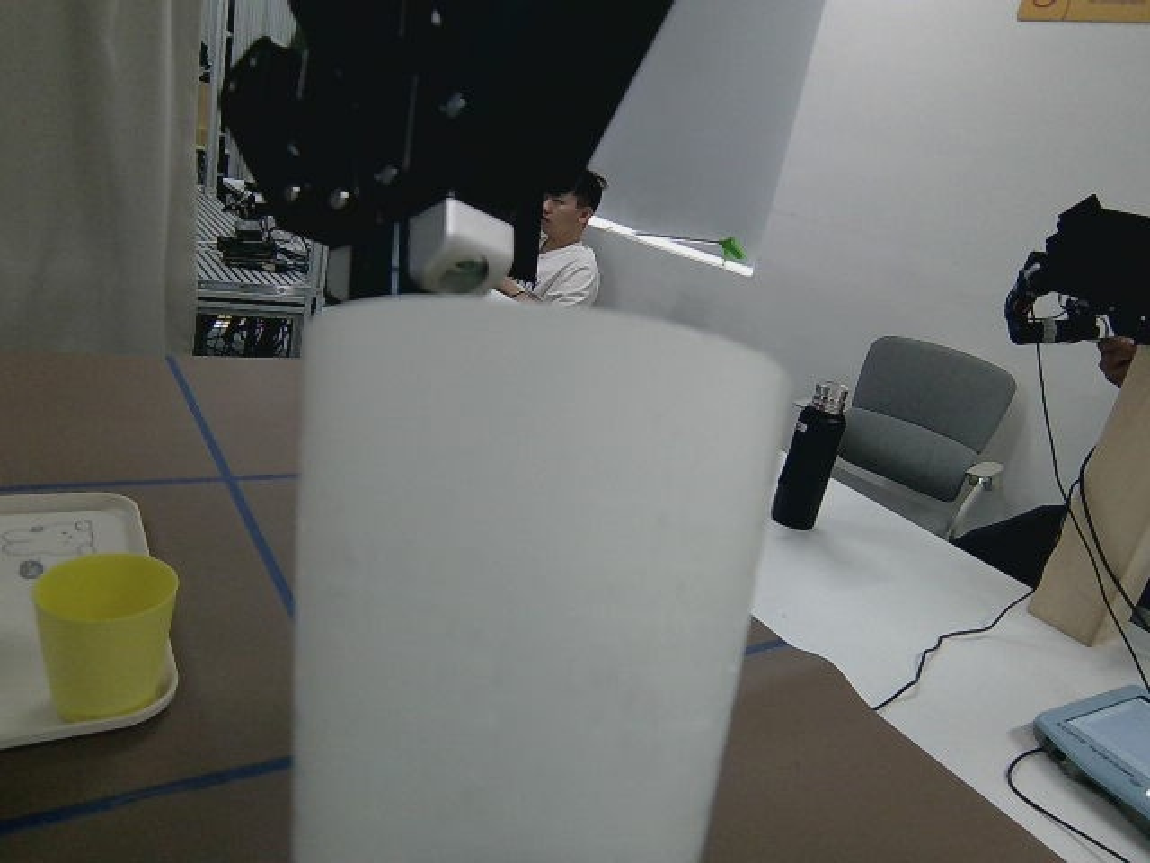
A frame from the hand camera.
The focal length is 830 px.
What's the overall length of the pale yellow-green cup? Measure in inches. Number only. 3.9
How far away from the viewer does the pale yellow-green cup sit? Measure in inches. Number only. 18.8
